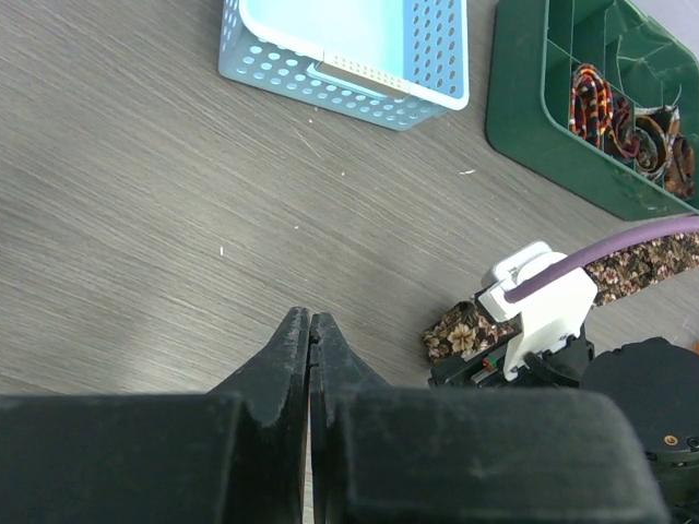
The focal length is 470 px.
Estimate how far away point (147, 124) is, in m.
0.357
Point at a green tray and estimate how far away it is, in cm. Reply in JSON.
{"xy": [638, 68], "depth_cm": 64.0}
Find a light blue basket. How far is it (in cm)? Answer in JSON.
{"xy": [384, 84], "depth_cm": 36.1}
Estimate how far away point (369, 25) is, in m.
0.473
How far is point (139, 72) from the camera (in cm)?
36.1
